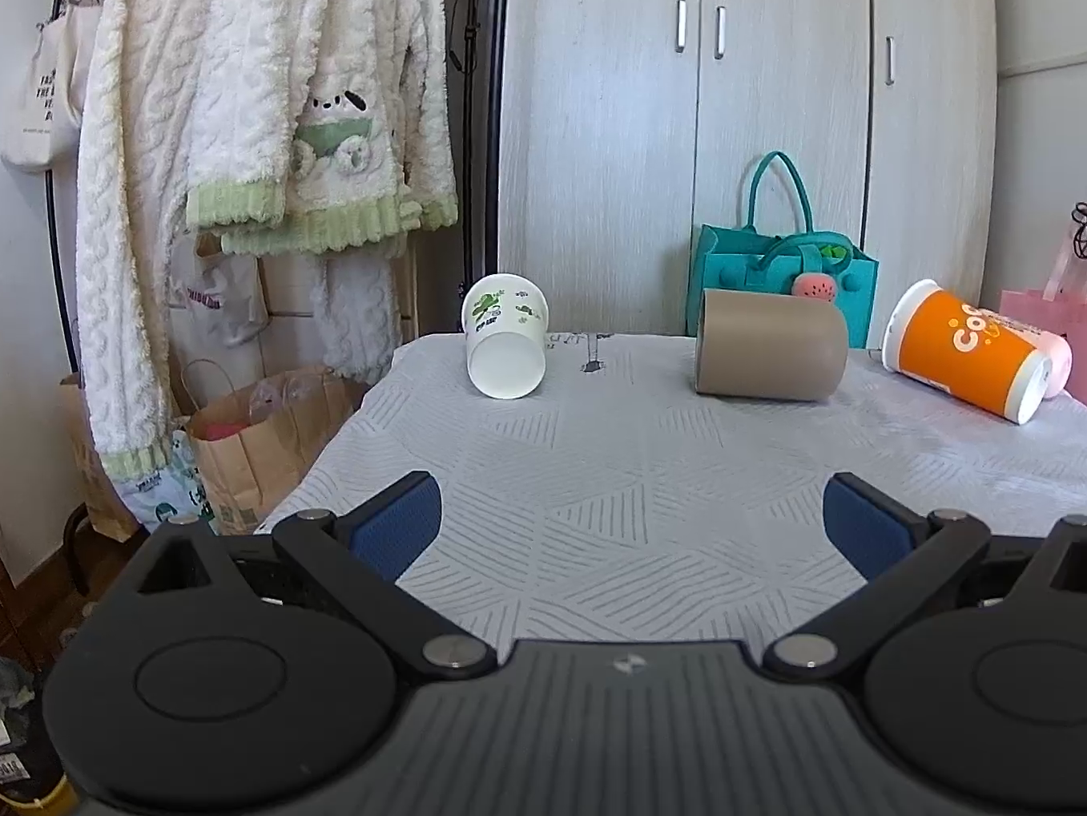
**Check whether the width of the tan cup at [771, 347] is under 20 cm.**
yes

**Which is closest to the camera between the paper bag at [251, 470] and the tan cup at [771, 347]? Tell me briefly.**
That's the tan cup.

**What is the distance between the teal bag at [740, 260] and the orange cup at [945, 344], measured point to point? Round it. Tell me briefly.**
That's roughly 47 cm.

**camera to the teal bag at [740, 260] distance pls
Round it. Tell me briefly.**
Around 88 cm.

